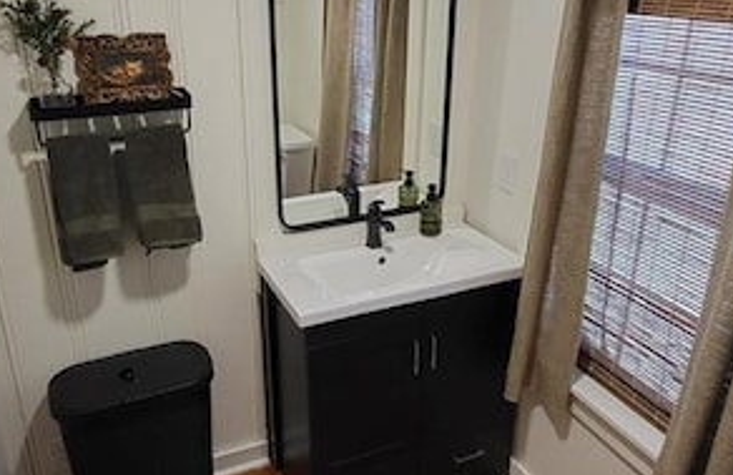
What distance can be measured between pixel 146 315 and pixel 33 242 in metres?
0.39

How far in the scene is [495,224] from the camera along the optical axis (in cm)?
224

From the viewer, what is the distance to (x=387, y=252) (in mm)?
2217

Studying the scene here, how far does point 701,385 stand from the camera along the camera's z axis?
1.40 m

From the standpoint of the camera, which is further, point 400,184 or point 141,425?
point 400,184

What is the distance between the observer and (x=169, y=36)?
185cm

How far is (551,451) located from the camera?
2124mm

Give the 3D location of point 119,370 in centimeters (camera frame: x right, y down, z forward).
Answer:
(-72, 39, 193)

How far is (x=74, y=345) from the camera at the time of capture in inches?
78.0

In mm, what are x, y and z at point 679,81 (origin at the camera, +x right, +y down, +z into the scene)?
(673, -327, 1592)

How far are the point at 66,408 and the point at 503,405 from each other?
1.34 metres

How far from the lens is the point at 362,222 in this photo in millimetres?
2253

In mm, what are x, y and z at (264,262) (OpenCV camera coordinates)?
(-317, 85, 2097)

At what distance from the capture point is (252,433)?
237 cm

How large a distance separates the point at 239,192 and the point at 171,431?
0.73m

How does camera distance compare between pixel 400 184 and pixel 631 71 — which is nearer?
pixel 631 71

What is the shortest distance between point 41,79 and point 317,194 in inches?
33.1

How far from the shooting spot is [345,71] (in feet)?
6.97

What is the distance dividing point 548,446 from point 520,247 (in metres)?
0.63

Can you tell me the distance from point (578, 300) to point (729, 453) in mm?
551

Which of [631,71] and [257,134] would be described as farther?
[257,134]
